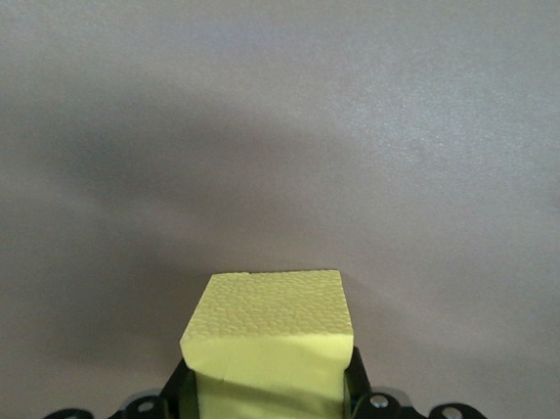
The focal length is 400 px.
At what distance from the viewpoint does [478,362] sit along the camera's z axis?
0.631 ft

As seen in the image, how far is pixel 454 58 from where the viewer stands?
0.541 feet

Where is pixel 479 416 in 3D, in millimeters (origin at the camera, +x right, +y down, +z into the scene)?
(54, 56, 102)

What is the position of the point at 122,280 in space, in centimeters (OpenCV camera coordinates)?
(-7.5, 3.4, 19.1)

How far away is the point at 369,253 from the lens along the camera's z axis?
0.18 meters

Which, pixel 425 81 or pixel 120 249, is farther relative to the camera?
pixel 120 249

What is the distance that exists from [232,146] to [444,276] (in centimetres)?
11.6

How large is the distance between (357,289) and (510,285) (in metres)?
0.07

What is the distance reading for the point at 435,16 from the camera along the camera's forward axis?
0.532 ft

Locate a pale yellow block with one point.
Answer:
(267, 373)

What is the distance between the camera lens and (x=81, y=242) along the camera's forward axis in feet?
0.62

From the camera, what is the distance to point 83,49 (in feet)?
0.56

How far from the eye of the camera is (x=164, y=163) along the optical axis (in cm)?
17.9

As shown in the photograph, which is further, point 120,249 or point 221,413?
point 120,249

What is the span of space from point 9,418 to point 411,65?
26.4 centimetres

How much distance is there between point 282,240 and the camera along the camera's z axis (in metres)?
0.18

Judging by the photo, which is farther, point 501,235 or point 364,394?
point 501,235

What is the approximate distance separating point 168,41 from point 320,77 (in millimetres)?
65
